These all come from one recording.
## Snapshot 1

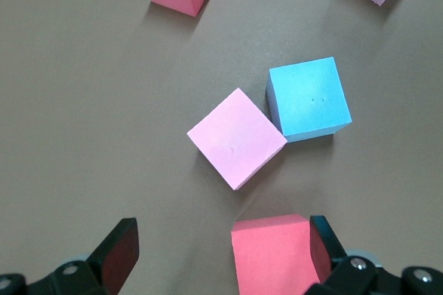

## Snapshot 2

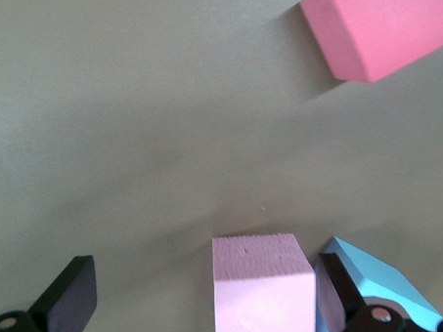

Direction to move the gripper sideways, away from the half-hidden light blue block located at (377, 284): left.
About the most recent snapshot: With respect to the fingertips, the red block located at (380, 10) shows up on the right side of the frame.
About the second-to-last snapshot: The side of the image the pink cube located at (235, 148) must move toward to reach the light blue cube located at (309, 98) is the right.
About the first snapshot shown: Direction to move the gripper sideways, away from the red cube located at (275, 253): left.
